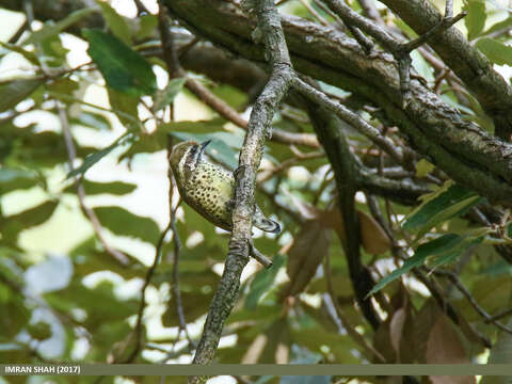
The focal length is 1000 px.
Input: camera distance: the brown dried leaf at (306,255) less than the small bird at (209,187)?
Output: no
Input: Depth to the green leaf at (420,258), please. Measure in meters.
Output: 0.681 m
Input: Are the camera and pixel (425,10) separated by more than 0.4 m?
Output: yes
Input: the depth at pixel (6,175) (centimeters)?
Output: 103.2 cm
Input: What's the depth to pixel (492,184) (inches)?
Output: 25.9 in
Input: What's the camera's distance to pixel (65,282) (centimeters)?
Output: 122.3 cm
